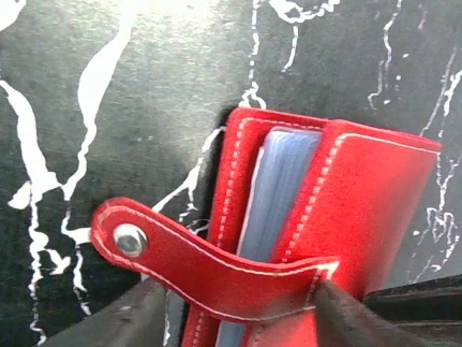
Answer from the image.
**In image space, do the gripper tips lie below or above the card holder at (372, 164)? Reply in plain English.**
The gripper tips appear below the card holder at (372, 164) in the picture.

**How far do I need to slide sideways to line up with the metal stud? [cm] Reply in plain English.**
Probably 3.1 cm to the left.

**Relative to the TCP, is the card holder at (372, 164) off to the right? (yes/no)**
yes

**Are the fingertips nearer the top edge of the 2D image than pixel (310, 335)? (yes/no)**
Yes.

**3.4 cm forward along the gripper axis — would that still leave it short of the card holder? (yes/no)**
no

